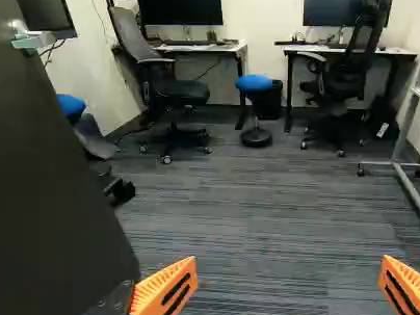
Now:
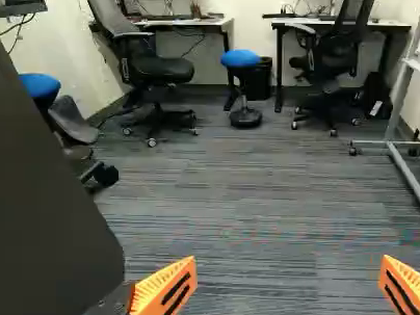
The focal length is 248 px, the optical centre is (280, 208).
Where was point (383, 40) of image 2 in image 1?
[389, 65]
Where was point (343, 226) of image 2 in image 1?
[352, 245]
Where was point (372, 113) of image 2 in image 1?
[379, 135]
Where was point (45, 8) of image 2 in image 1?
[75, 35]
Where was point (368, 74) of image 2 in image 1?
[375, 97]
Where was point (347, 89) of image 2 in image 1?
[354, 111]
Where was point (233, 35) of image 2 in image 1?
[247, 60]
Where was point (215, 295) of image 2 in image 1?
[228, 312]
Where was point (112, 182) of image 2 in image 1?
[129, 197]
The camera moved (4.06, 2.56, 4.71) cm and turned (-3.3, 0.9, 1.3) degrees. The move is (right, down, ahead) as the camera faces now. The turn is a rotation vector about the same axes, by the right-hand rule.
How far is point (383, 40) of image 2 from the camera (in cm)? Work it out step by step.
Match in image 1: (389, 65)
Lens distortion: small
Corrected for the turn = (389, 65) rotated by (3.3, -0.9, -1.3) degrees = (385, 44)
Disparity in y = 44 − 40 = 4 px, too small to triangulate
Estimated depth ≈ 257.1 cm
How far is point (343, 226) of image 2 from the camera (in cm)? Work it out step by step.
Match in image 1: (352, 245)
Lens distortion: small
Corrected for the turn = (352, 245) rotated by (3.3, -0.9, -1.3) degrees = (348, 229)
Disparity in x = 348 − 343 = 5 px, too small to triangulate
Estimated depth ≈ 138.2 cm
